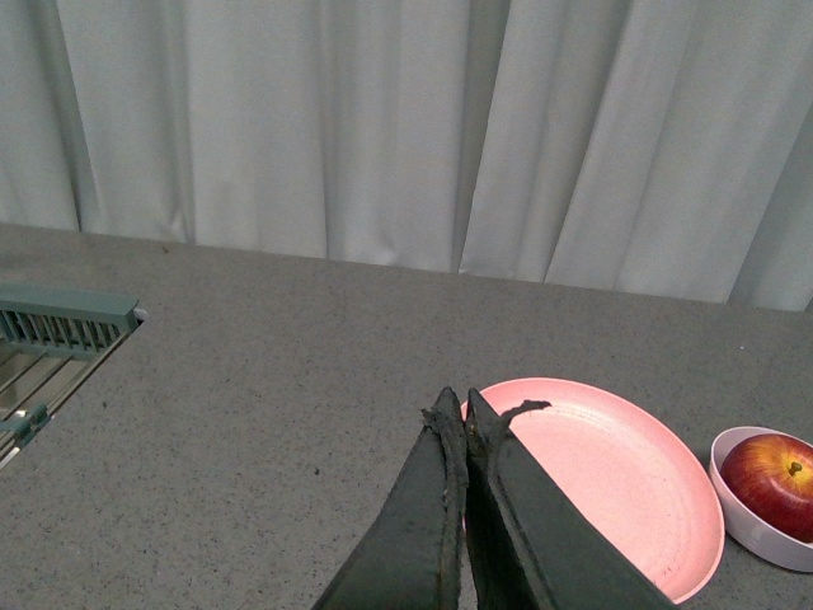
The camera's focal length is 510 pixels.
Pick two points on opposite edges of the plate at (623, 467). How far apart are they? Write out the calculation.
Real size ~ 21.0 cm
Edges: (533, 378), (718, 563)
Apparent size = sqrt((718 - 533)**2 + (563 - 378)**2) = 262 px
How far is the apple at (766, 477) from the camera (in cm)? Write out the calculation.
Real size ~ 6.9 cm
Edges: (766, 433), (766, 521)
Apparent size = 521 - 433 = 88 px
Distance from the camera = focal length * real size / apparent size = 510 * 6.9 / 88 = 40.0 cm
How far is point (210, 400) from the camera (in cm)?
50.1
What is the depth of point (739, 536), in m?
0.395
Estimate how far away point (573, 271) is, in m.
0.723
